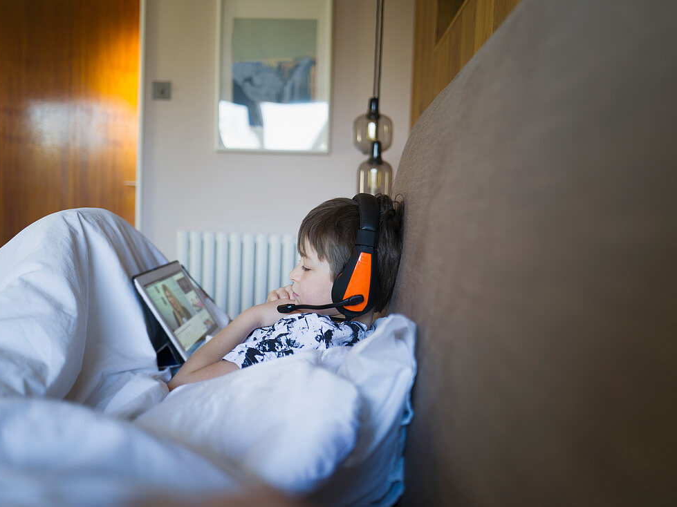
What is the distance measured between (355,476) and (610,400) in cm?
33

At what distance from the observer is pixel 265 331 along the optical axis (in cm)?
87

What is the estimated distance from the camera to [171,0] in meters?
2.46

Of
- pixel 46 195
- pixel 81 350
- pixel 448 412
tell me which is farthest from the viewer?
pixel 46 195

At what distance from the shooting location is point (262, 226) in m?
2.55

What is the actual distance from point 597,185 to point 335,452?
11.4 inches

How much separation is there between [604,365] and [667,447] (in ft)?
0.17

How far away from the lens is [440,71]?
1.74 m

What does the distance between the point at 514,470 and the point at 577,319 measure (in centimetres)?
13

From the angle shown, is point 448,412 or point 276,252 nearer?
point 448,412

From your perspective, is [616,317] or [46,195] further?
[46,195]

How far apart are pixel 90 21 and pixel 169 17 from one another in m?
1.08

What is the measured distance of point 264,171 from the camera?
99.7 inches

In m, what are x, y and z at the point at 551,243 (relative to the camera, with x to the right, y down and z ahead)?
(0.15, -0.01, 0.34)

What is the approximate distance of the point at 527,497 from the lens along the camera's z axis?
1.07 feet

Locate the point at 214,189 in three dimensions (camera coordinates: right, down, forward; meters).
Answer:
(-0.68, -0.35, 2.54)

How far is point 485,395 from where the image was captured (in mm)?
406

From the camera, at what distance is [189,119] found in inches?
99.0

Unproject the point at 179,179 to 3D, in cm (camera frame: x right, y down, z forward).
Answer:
(-87, -40, 254)

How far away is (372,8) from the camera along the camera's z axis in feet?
8.07

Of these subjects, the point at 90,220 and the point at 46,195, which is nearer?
the point at 90,220

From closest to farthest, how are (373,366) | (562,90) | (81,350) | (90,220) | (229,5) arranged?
(562,90) < (373,366) < (81,350) < (90,220) < (229,5)

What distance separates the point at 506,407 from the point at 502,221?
0.16 metres
